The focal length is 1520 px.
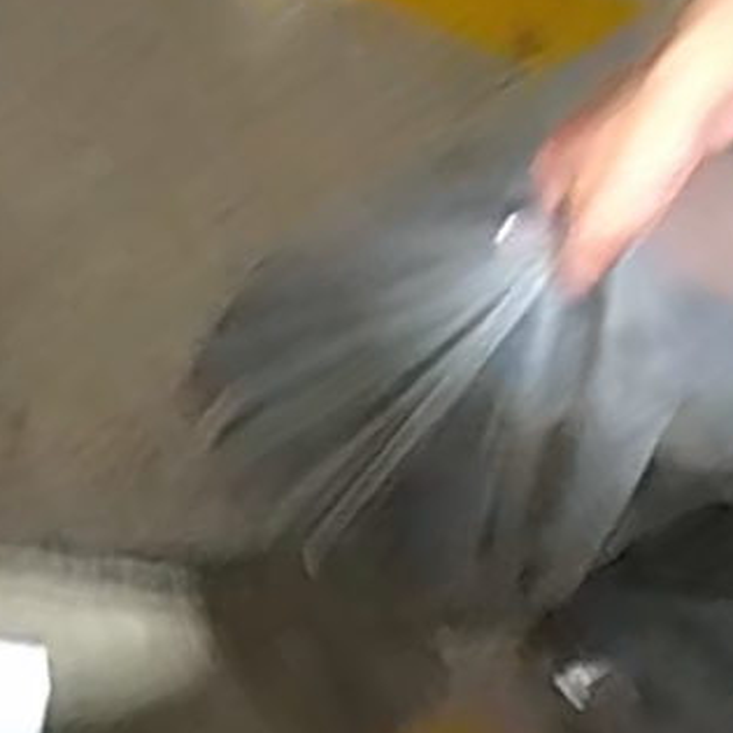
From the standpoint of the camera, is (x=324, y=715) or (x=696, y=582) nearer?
(x=324, y=715)

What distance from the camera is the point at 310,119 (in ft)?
4.641

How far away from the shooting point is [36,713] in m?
0.339

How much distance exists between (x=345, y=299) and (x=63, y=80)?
23.29 inches

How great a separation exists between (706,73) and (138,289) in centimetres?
80.4

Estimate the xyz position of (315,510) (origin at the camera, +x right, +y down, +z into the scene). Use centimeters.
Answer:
(-3.2, 8.8, 92.8)

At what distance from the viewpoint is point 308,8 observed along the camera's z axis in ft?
4.728

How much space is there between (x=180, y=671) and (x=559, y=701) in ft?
2.179

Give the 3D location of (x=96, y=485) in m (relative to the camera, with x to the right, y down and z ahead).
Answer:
(-0.225, 0.099, 1.250)

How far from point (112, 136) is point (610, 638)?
26.08 inches

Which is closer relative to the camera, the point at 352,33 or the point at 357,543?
the point at 357,543

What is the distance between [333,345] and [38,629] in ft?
1.835

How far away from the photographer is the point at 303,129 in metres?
1.412

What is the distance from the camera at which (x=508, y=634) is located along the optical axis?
0.980 metres

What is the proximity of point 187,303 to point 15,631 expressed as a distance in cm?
100.2

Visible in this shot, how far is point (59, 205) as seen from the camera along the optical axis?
4.396 ft

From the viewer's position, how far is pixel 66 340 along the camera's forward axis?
1.298 m

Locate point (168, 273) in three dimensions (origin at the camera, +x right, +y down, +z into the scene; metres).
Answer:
(-0.177, -0.083, 1.348)

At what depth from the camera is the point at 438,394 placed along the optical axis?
2.678 ft

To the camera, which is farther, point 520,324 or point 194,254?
point 194,254

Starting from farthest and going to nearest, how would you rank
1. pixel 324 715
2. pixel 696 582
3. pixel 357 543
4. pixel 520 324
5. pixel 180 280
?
1. pixel 180 280
2. pixel 696 582
3. pixel 357 543
4. pixel 520 324
5. pixel 324 715

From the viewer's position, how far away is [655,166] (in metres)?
0.635

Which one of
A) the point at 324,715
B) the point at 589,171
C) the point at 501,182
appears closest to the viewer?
the point at 324,715
